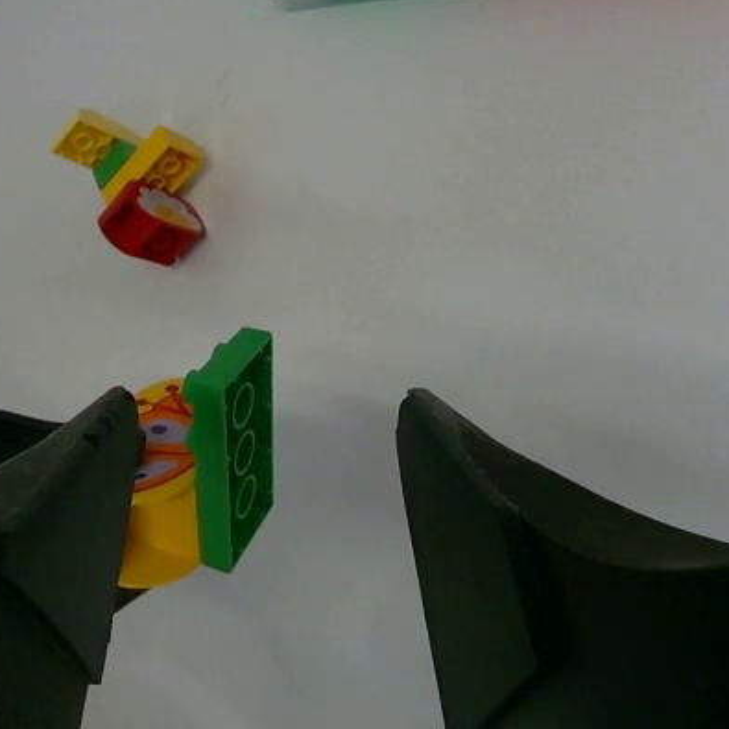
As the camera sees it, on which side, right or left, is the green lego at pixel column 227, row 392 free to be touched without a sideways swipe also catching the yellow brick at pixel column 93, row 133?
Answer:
right
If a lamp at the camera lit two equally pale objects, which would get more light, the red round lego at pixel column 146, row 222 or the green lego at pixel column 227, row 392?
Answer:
the green lego
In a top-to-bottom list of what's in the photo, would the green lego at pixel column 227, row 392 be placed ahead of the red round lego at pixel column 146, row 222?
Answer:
no
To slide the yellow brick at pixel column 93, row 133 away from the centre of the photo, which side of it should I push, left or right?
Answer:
right
